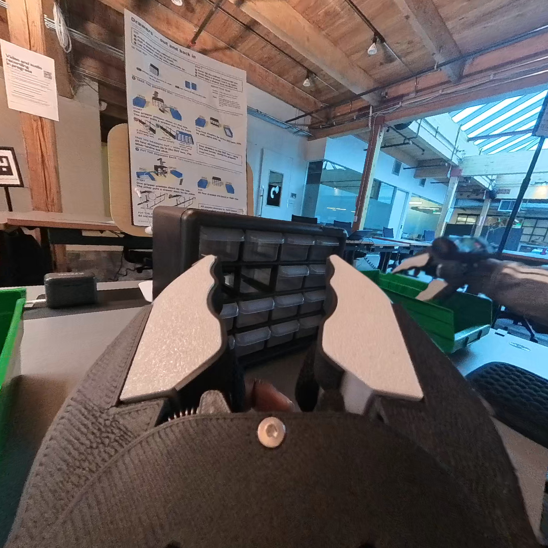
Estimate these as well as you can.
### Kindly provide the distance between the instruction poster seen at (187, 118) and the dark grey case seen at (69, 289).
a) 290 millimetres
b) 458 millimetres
b)

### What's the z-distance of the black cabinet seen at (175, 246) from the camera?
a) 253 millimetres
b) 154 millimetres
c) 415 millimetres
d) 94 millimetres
a)

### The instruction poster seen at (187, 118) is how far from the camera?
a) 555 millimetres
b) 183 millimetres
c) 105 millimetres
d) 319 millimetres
a)

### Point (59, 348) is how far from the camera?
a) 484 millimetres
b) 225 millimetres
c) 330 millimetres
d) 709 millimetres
c)

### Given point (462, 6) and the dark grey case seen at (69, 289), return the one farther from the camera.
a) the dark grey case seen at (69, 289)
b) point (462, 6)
b)

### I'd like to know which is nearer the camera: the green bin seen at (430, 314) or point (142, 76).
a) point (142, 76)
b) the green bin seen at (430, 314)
b)

